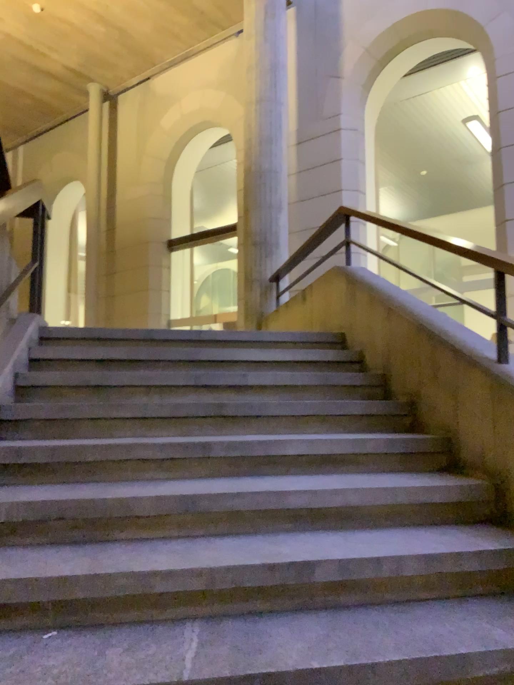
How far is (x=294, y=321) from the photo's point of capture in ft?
15.6

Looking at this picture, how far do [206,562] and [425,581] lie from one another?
0.71 m

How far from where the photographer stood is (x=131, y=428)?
2.55 meters

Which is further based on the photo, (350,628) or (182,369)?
(182,369)

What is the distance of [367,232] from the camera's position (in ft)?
13.1

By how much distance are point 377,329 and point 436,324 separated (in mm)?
604

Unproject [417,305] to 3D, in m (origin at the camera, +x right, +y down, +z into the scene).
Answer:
(0.85, -0.16, 3.03)

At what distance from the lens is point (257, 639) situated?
1480 millimetres

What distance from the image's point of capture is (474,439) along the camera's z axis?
2.33 metres

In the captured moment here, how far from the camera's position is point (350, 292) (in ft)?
12.2

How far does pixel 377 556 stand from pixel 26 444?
142cm

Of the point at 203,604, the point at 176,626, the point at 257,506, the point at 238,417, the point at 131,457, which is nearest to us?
the point at 176,626

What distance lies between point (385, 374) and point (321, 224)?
1734 millimetres

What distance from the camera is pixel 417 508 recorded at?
217cm

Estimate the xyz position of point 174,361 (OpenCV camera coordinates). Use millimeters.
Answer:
(-459, 147, 3215)

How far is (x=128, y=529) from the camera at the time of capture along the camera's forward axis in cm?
194

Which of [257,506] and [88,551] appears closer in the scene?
[88,551]

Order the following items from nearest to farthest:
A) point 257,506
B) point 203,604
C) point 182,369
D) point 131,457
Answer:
point 203,604
point 257,506
point 131,457
point 182,369

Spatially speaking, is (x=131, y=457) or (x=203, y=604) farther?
(x=131, y=457)

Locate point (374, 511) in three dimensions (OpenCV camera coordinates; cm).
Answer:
(45, 66, 215)

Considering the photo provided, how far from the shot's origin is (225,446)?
248 centimetres

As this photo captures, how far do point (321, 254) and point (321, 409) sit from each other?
204 cm

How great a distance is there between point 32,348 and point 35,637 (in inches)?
75.7
